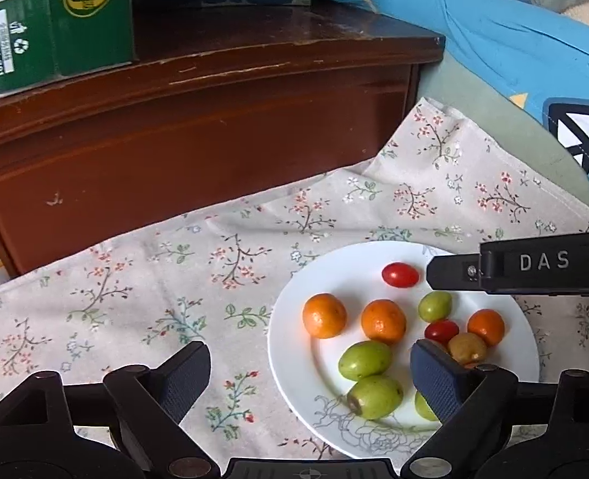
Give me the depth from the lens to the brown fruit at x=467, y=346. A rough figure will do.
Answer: Depth: 26 cm.
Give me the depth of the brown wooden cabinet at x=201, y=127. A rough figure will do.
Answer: Depth: 34 cm.
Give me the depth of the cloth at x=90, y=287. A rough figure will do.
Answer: Depth: 32 cm.
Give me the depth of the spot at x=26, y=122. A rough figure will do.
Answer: Depth: 24 cm.
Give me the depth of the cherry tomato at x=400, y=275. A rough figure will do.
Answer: Depth: 32 cm.
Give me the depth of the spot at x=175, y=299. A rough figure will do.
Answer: Depth: 32 cm.
